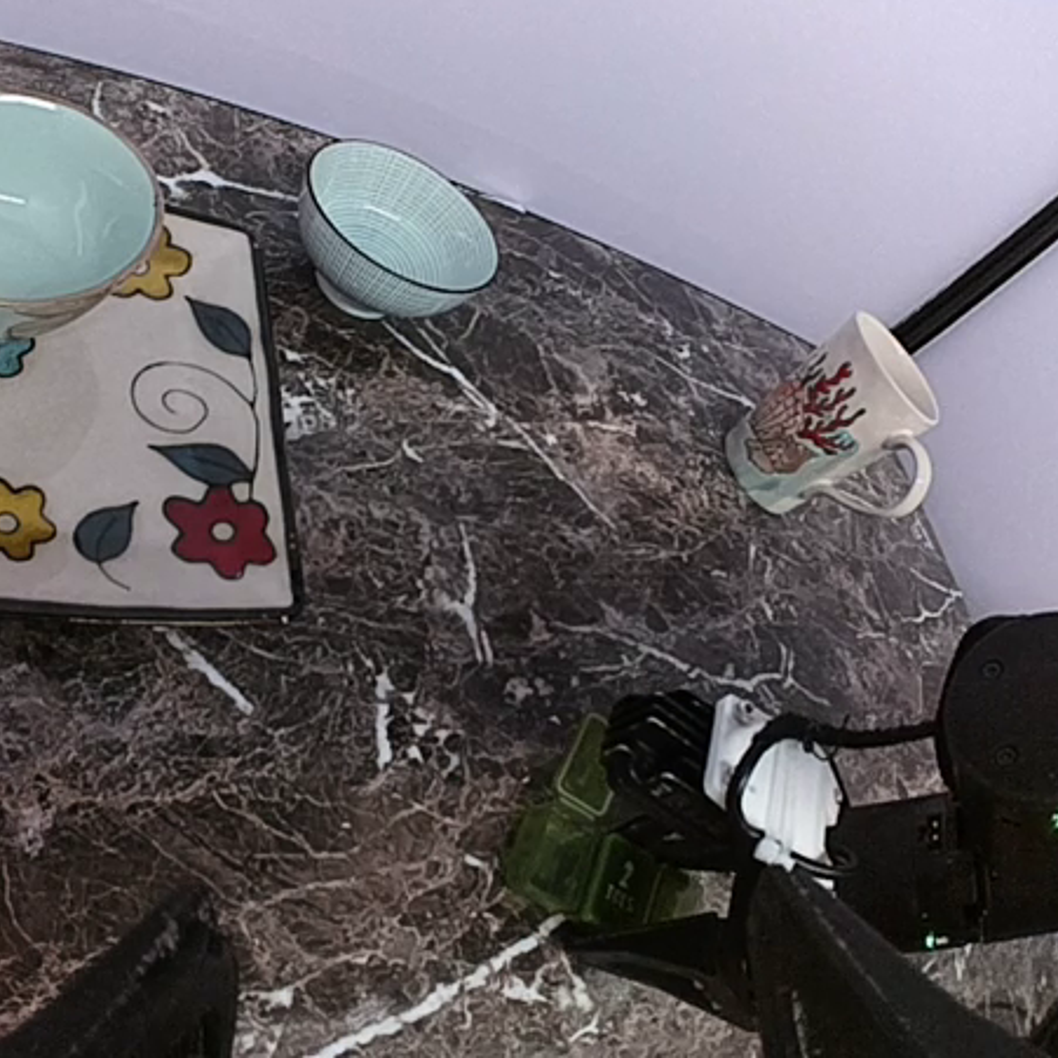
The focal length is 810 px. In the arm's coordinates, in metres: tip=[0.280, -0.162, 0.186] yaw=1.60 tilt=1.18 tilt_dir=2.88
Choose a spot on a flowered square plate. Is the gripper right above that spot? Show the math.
Flowered square plate: at (29, 496)
Where the gripper would land: (173, 971)
Gap right in the picture ~ -0.084 m
Gap up in the picture ~ 0.145 m
Picture right, in the arm's axes = (cos(yaw), sin(yaw)) = (cos(1.60), sin(1.60)) = (-0.029, 1.000)
Picture up, in the arm's axes = (-sin(yaw), cos(yaw)) = (-1.000, -0.029)
Move = gap right * picture right + gap up * picture up = -0.084 * (-0.029, 1.000) + 0.145 * (-1.000, -0.029) = (-0.143, -0.088) m
New position = tip + move = (0.280, -0.162) + (-0.143, -0.088) = (0.137, -0.250) m
Distance to move = sqrt((-0.143)**2 + (-0.088)**2) = 0.168 m
Lined up (within 0.02 m)? 0.168 >= 0.02, so no
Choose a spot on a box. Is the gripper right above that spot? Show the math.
Box: at (604, 836)
Where the gripper would land: (173, 971)
Gap right in the picture ~ 0.158 m
Gap up in the picture ~ 0.067 m
Picture right, in the arm's axes = (cos(yaw), sin(yaw)) = (cos(1.60), sin(1.60)) = (-0.029, 1.000)
Picture up, in the arm's axes = (-sin(yaw), cos(yaw)) = (-1.000, -0.029)
Move = gap right * picture right + gap up * picture up = 0.158 * (-0.029, 1.000) + 0.067 * (-1.000, -0.029) = (-0.072, 0.156) m
New position = tip + move = (0.280, -0.162) + (-0.072, 0.156) = (0.208, -0.006) m
Distance to move = sqrt((-0.072)**2 + 0.156**2) = 0.172 m
Lined up (within 0.02 m)? 0.172 >= 0.02, so no
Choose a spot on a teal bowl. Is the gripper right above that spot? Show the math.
Teal bowl: at (1, 202)
Where the gripper would land: (173, 971)
Gap right in the picture ~ -0.143 m
Gap up in the picture ~ 0.243 m
Picture right, in the arm's axes = (cos(yaw), sin(yaw)) = (cos(1.60), sin(1.60)) = (-0.029, 1.000)
Picture up, in the arm's axes = (-sin(yaw), cos(yaw)) = (-1.000, -0.029)
Move = gap right * picture right + gap up * picture up = -0.143 * (-0.029, 1.000) + 0.243 * (-1.000, -0.029) = (-0.239, -0.150) m
New position = tip + move = (0.280, -0.162) + (-0.239, -0.150) = (0.041, -0.312) m
Distance to move = sqrt((-0.239)**2 + (-0.150)**2) = 0.282 m
Lined up (within 0.02 m)? 0.282 >= 0.02, so no
